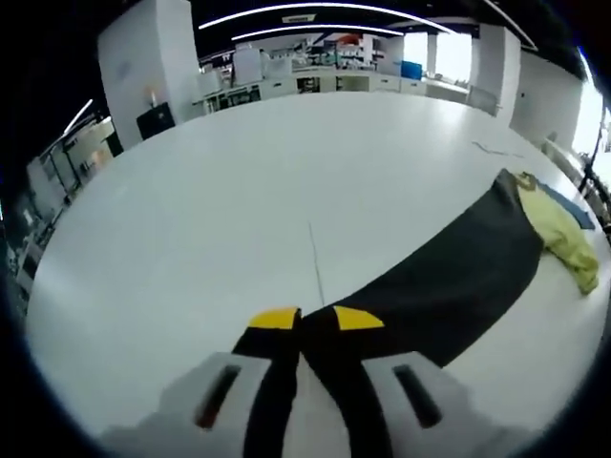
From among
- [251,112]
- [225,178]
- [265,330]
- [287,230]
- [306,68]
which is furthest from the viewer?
[306,68]

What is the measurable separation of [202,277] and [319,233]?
12.5 cm

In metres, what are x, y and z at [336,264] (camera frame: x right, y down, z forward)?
(0.020, 0.036, 0.172)

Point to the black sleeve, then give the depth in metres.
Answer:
(439, 286), 0.141 metres

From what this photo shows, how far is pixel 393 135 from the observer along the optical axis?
0.363 metres

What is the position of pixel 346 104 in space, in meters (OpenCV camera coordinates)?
(0.105, -0.379, 0.557)

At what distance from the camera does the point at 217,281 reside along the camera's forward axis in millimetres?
167

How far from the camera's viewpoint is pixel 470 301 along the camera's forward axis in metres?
0.124

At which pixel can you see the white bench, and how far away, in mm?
(239, 191), 262 mm

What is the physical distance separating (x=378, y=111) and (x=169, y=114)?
81.48 inches

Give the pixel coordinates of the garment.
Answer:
(563, 238)

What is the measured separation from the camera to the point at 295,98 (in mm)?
677

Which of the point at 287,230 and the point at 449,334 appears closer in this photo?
the point at 449,334

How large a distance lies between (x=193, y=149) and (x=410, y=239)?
508mm

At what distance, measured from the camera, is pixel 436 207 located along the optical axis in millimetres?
212

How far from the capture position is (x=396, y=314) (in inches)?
4.93

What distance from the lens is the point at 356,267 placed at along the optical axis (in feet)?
0.553

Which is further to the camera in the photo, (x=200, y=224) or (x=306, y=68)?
(x=306, y=68)

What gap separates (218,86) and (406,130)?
207.4cm

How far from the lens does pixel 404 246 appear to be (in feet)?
0.585
